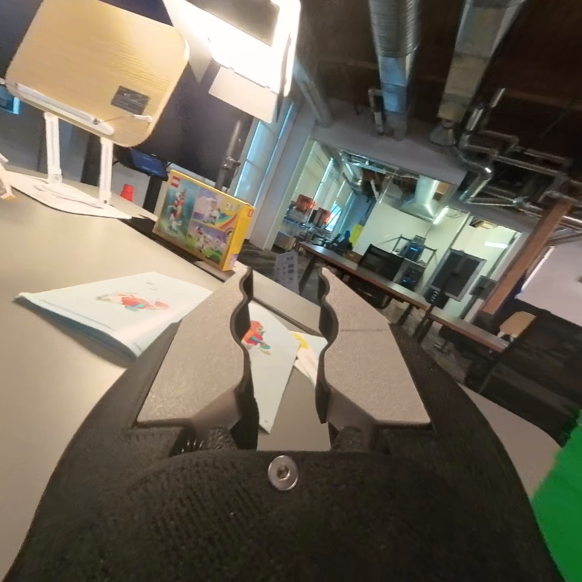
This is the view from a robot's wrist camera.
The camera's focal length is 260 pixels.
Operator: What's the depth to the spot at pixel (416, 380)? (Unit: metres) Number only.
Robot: 0.07
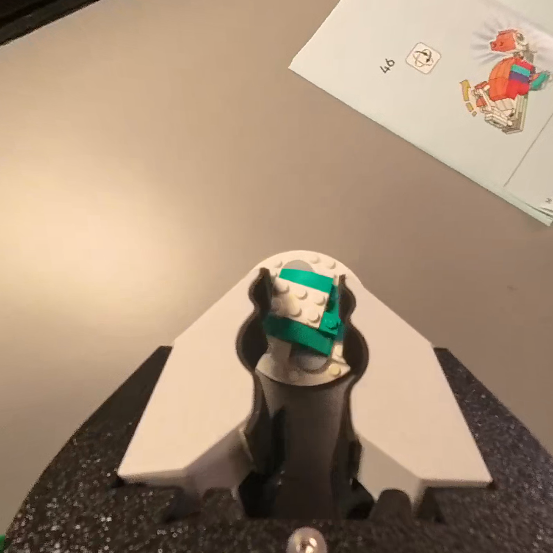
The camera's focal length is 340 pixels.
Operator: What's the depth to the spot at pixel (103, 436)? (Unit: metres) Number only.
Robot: 0.07
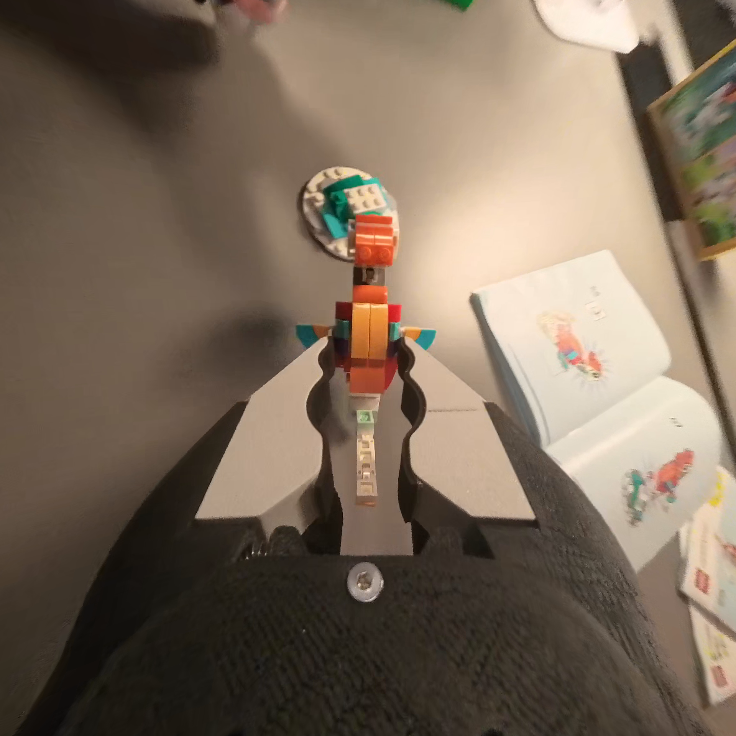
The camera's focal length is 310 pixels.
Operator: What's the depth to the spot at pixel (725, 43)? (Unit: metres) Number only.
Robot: 2.54
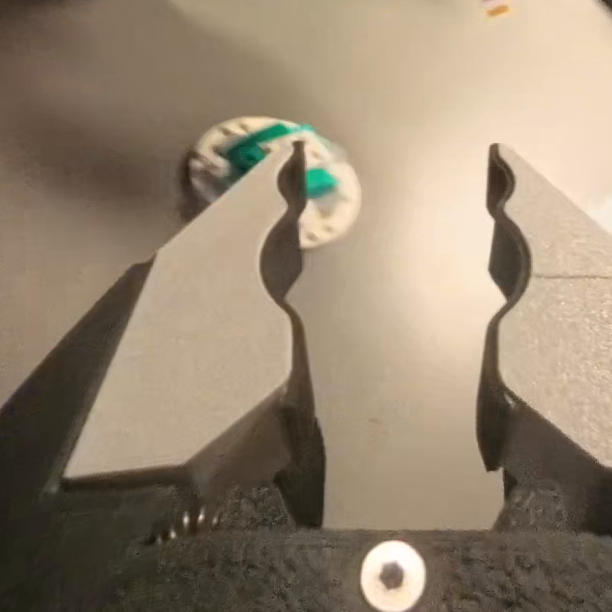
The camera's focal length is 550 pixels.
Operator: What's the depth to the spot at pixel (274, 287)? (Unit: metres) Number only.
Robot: 0.10
